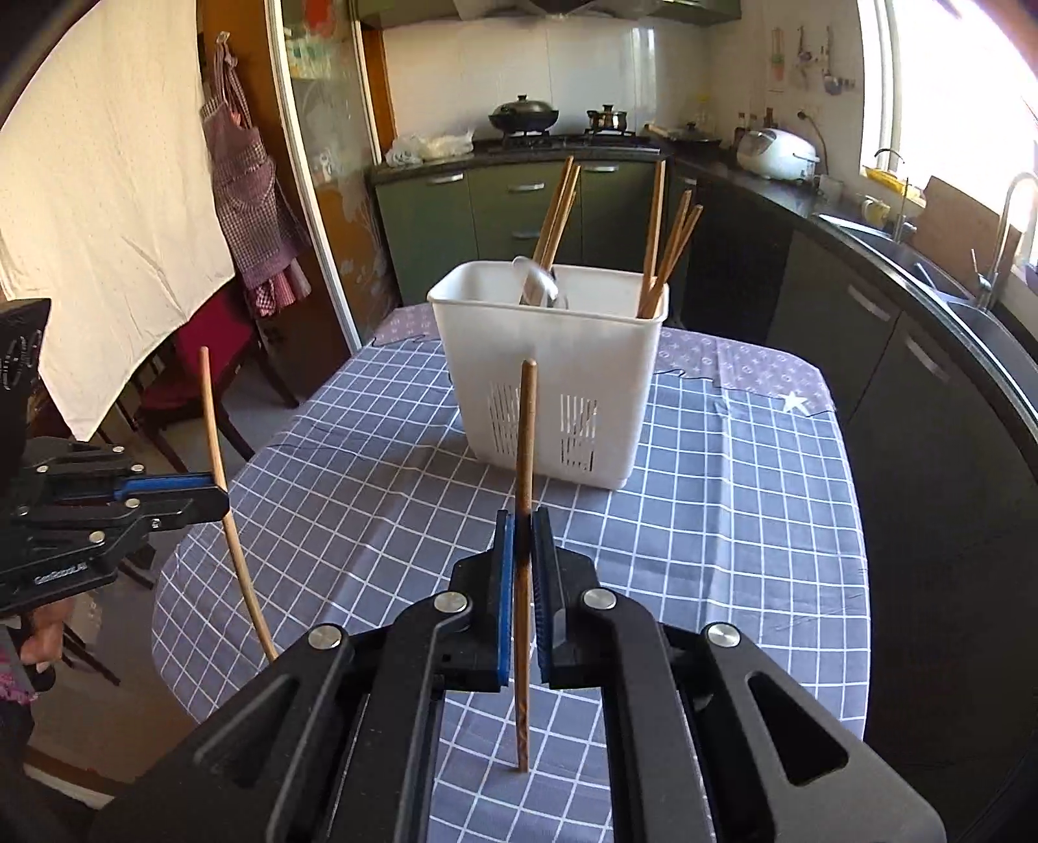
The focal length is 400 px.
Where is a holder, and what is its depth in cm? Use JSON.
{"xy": [552, 364], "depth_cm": 24.0}
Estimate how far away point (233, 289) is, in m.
1.114
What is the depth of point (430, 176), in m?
1.423
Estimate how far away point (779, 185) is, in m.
0.972
